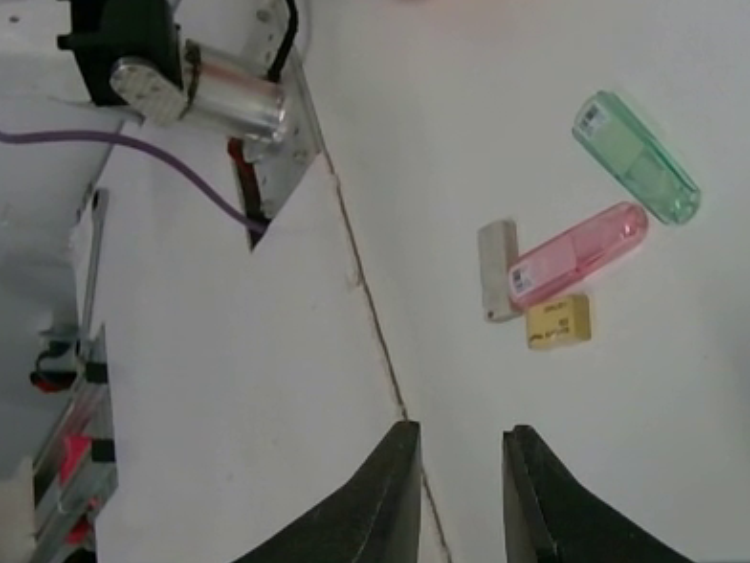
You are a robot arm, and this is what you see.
- how much left or right till im lined up with the yellow eraser at pixel (559, 324)
(in mm) Roughly is fine. Tell me briefly.
- 48 mm right, approximately.
- find the forward offset of the yellow eraser at pixel (559, 324) from the fingertips along the gripper's axis
(in mm) Roughly is fine. Tell me briefly.
- 169 mm from the fingertips.
- how much to nudge the hand left or right for the pink marker at pixel (594, 244)
(in mm) Roughly is fine. Tell me briefly.
- Should be 64 mm right.
- If the end effector travels 400 mm straight along where it's pointed, does it stop short of the pink marker at pixel (594, 244)?
- No
